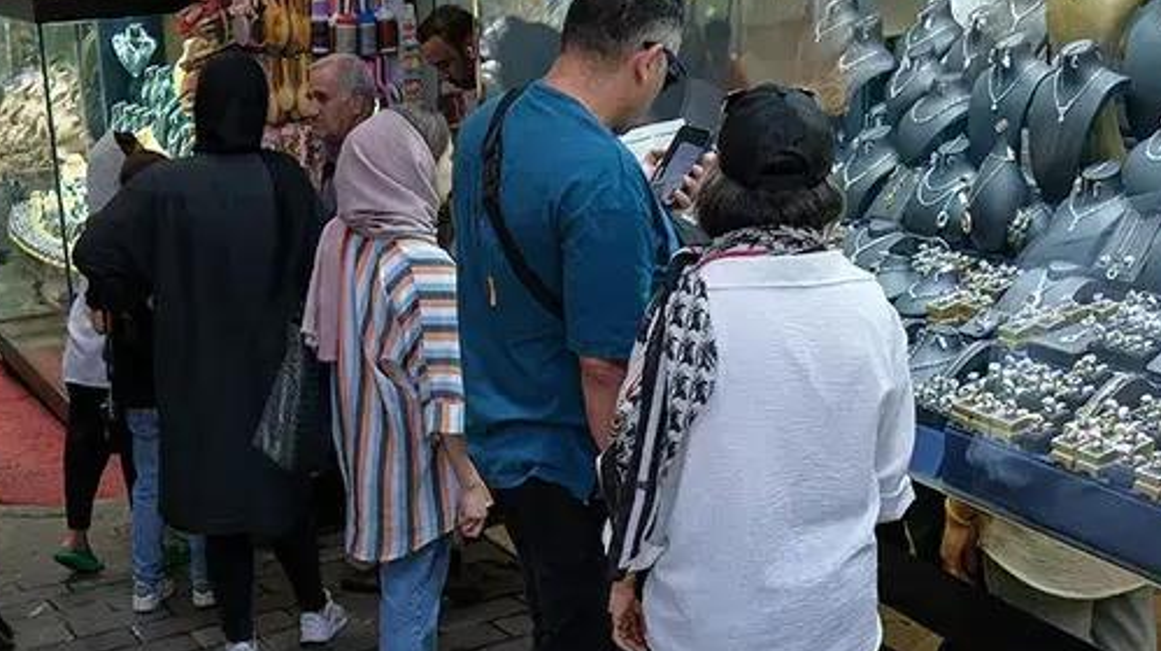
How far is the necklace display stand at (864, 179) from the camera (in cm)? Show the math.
Edge pixels: (891, 142), (842, 215)
Actual size ≈ 22.1 cm
Size in pixels = sqrt((891 - 842)^2 + (215 - 142)^2) = 88 px
Focal length ≈ 1610 px
Depth = focal length * actual size / size in pixels = 1610 * 22.1 / 88 = 404.3 cm
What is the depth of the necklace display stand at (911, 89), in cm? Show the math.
Edge pixels: (883, 103), (935, 57)
Actual size ≈ 17.3 cm
Size in pixels = sqrt((935 - 883)^2 + (103 - 57)^2) = 69 px
Depth = focal length * actual size / size in pixels = 1610 * 17.3 / 69 = 403.7 cm
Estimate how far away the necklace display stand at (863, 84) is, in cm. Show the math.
Edge pixels: (883, 22), (843, 134)
Actual size ≈ 30.6 cm
Size in pixels = sqrt((883 - 843)^2 + (134 - 22)^2) = 119 px
Depth = focal length * actual size / size in pixels = 1610 * 30.6 / 119 = 414.0 cm
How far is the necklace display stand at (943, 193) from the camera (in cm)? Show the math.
Edge pixels: (957, 138), (929, 237)
Actual size ≈ 24.1 cm
Size in pixels = sqrt((957 - 929)^2 + (237 - 138)^2) = 103 px
Depth = focal length * actual size / size in pixels = 1610 * 24.1 / 103 = 376.7 cm
